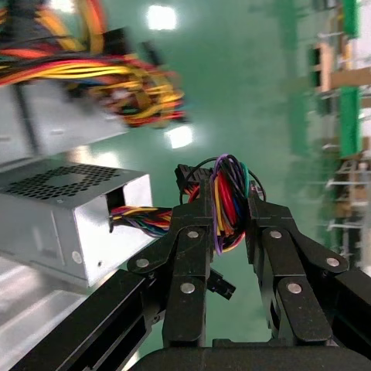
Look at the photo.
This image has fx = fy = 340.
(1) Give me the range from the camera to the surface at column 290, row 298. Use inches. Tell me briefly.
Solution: Estimated at 3.2 in.
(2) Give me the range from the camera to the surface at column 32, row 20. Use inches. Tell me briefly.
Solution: Estimated at 8.5 in.
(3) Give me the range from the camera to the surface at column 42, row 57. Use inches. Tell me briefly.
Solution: Estimated at 6.7 in.
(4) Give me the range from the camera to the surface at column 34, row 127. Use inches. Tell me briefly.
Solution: Estimated at 8.9 in.
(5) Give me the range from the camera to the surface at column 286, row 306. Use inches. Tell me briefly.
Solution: Estimated at 3.1 in.
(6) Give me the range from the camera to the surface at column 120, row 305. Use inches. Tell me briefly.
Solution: Estimated at 3.4 in.
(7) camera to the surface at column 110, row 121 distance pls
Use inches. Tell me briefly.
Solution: I'd estimate 11.1 in.
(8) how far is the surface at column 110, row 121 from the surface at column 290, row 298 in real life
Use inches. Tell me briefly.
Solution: The distance is about 9.1 in.
